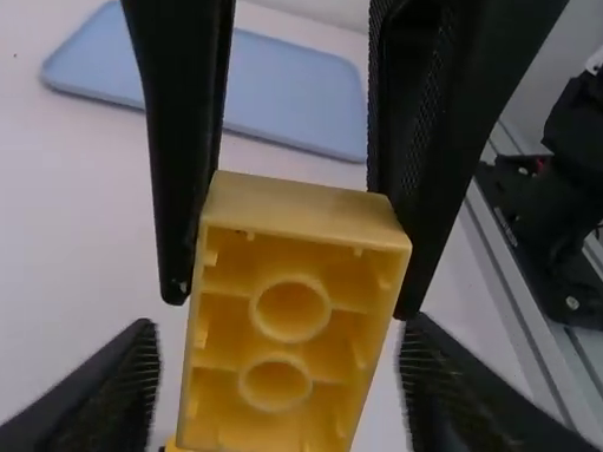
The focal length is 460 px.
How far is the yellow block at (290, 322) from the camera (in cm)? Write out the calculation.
True span ≈ 3.2 cm
Edges: (190, 308), (385, 336)
Span in pixels = √((385 − 190)² + (336 − 308)²) = 197 px
Depth = focal length × true span ÷ span in pixels = 460 × 3.2 ÷ 197 = 7.5 cm
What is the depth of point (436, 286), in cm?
40.2
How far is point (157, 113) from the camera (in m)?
0.064
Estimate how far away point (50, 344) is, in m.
0.274
